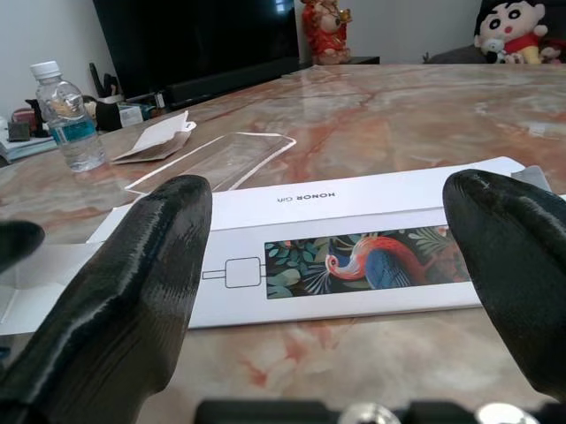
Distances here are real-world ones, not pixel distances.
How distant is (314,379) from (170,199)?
0.135m

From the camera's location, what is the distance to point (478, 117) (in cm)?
47.9

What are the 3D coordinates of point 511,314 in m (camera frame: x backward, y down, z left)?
(-0.075, 0.022, -0.048)

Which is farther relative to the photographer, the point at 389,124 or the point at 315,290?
the point at 389,124

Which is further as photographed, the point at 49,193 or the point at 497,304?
the point at 49,193

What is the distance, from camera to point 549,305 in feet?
0.208

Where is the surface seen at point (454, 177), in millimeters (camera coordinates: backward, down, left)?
(-96, -9, -46)

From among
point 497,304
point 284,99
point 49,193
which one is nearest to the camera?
point 497,304

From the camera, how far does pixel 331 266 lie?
0.205m

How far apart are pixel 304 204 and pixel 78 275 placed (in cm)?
18.1

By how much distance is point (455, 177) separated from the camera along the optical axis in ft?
0.314

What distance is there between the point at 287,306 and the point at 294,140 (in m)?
0.315

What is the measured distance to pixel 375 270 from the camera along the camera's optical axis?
20.2cm

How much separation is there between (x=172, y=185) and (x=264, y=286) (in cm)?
13.4

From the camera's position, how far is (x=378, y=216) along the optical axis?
211 millimetres

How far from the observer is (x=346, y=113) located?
1.898ft

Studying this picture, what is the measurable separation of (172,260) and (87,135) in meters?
0.471

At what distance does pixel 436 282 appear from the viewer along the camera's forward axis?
19.7 centimetres

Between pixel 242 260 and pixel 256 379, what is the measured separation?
0.215ft

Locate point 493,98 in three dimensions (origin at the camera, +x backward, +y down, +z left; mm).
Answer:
(-557, -177, -330)

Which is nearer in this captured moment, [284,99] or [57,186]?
[57,186]

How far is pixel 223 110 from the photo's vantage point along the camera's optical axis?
0.718 m

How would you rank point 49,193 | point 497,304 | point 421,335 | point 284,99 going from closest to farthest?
point 497,304 → point 421,335 → point 49,193 → point 284,99
